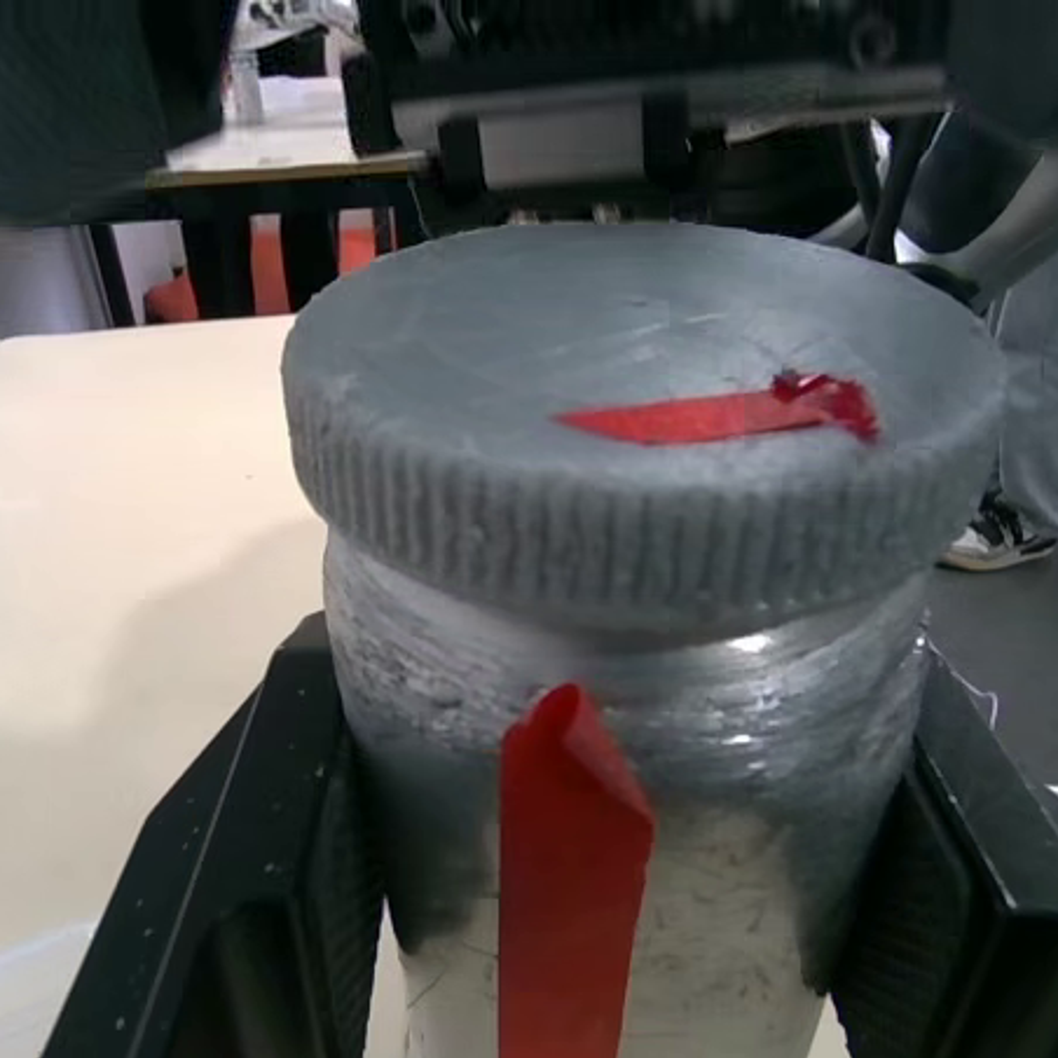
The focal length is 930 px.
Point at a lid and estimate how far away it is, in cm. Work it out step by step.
Position in the image: (473, 340)
Opposite edges: (291, 426), (995, 426)
Span in the image = 995 - 291 = 704 px
Real span: about 4.5 cm
Distance from the camera = focal length * real span / span in the image = 930 * 4.5 / 704 = 5.9 cm
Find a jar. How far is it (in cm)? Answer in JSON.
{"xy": [642, 937], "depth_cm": 6.3}
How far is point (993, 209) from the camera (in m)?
0.259
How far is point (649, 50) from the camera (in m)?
0.094
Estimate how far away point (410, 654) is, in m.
0.060
